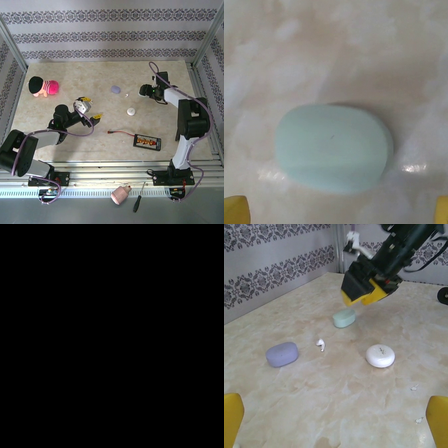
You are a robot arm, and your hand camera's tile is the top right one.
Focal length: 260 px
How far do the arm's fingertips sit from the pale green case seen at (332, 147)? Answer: 3.2 centimeters
